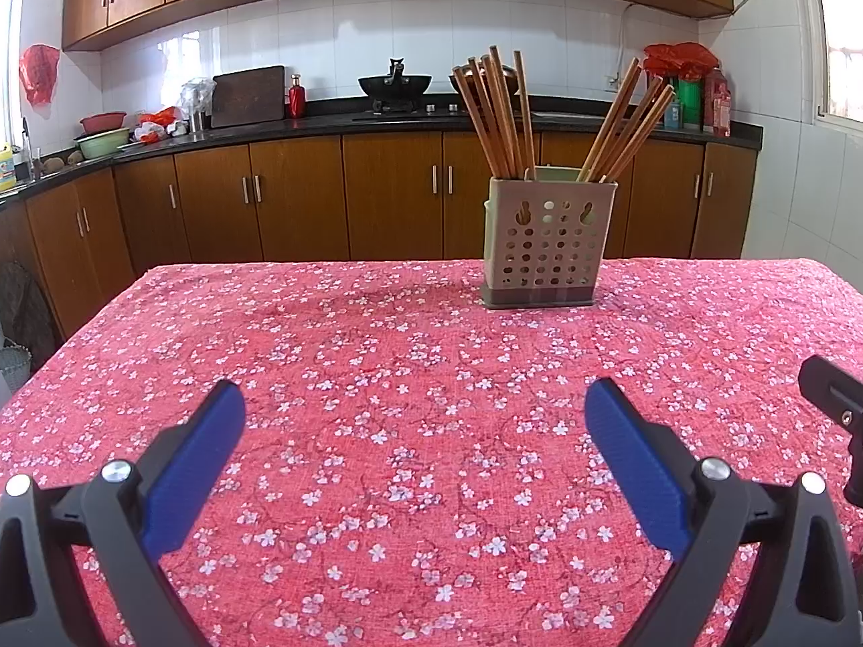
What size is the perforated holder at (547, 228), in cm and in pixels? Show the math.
Real size: about 15.5 cm
Edge pixels: (546, 305), (553, 166)
Apparent size = sqrt((553 - 546)^2 + (305 - 166)^2) = 139 px
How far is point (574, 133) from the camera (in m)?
1.455
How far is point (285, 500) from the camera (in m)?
0.216
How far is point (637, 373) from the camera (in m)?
0.320
